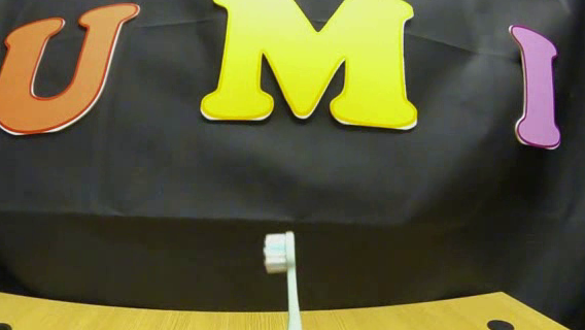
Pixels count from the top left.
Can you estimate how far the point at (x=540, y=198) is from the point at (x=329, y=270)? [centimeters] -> 51.2 centimeters
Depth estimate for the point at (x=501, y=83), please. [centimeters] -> 57.3 centimeters
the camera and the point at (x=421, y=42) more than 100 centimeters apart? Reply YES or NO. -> NO
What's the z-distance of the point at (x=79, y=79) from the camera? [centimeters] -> 46.4 centimeters
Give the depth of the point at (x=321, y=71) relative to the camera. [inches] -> 20.8 inches
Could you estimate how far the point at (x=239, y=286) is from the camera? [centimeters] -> 48.8 centimeters
